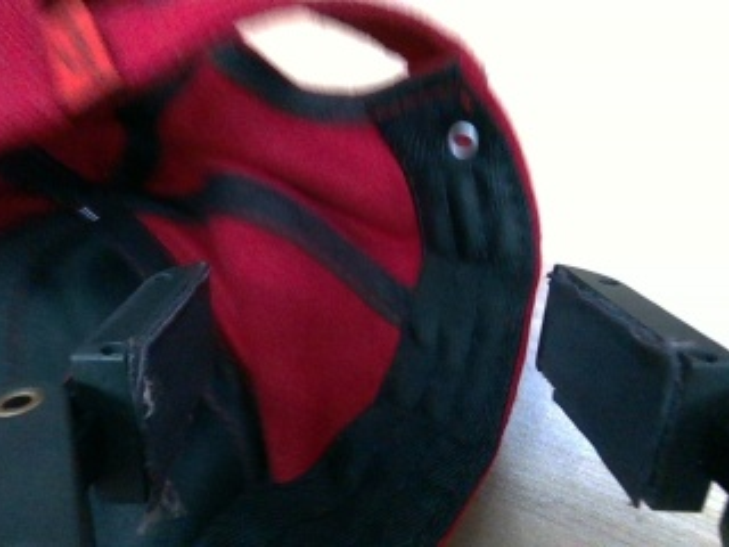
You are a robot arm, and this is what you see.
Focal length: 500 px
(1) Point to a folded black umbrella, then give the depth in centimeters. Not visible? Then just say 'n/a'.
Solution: n/a
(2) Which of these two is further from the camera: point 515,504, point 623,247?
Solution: Point 623,247
